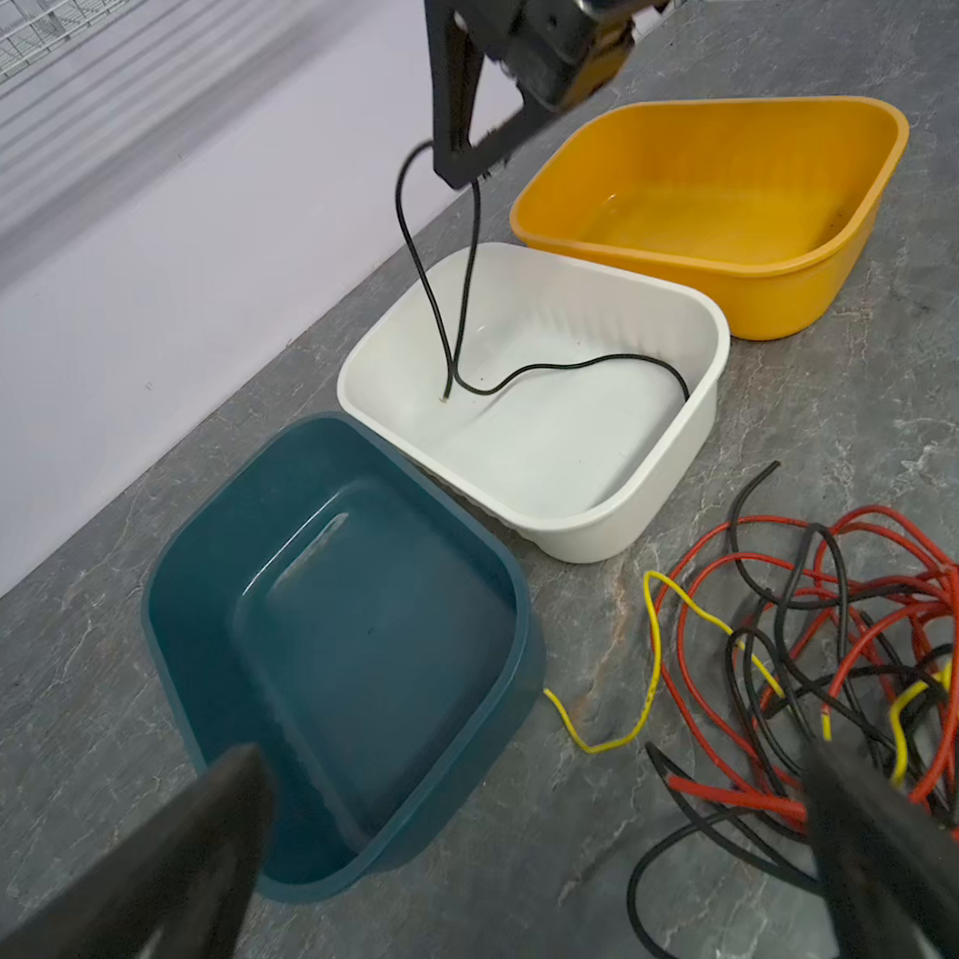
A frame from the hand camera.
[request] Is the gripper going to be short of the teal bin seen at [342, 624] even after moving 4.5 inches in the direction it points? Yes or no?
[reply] yes
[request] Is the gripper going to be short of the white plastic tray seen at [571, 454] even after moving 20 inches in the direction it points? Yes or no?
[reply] no
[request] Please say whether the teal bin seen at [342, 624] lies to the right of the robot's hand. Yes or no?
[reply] no
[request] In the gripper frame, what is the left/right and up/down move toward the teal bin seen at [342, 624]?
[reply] 4.4 inches to the left, then 5.8 inches down
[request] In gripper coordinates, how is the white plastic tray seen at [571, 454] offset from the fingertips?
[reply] 1.3 inches to the right, then 2.4 inches down, then 10.2 inches forward
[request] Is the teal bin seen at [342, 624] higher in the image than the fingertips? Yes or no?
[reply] yes
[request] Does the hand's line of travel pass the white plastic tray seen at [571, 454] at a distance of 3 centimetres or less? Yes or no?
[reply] no
